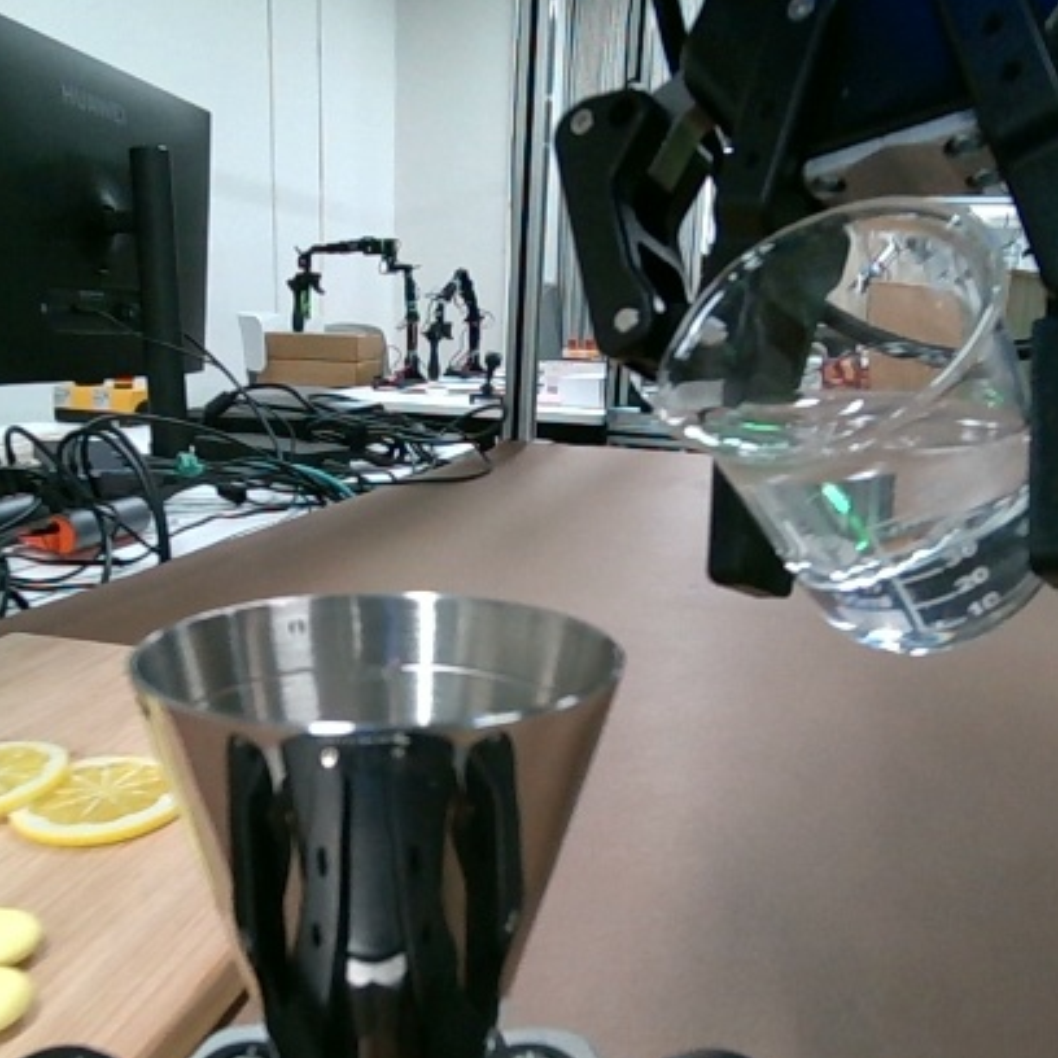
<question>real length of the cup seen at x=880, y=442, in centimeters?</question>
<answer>9.1 cm.</answer>
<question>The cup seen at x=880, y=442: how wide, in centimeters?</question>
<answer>5.8 cm.</answer>
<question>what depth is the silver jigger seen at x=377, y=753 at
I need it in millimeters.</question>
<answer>76 mm.</answer>
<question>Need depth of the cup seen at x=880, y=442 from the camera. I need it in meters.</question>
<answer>0.189 m.</answer>
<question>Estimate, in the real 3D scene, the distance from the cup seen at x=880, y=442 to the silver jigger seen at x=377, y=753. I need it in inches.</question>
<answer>5.8 in.</answer>
